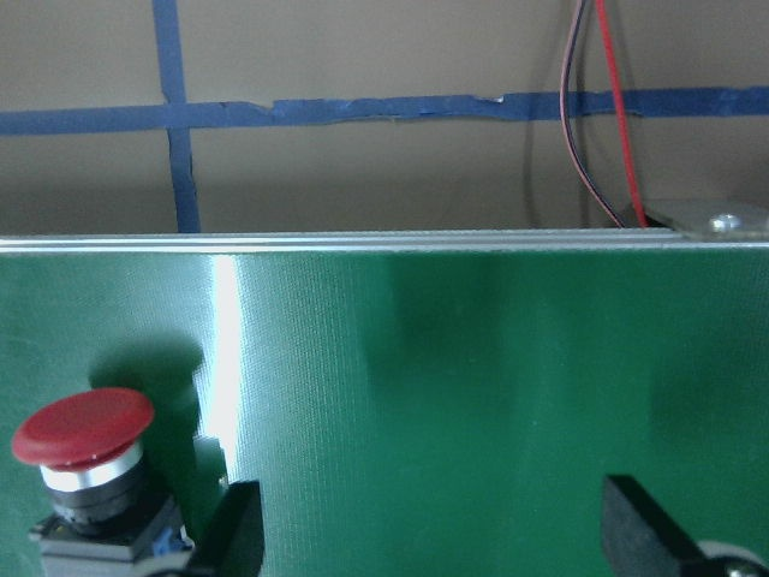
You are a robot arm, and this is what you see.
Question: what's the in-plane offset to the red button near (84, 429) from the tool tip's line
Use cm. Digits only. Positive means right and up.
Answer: (-10.2, +1.5)

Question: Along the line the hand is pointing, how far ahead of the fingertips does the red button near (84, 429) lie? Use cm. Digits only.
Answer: 0.7

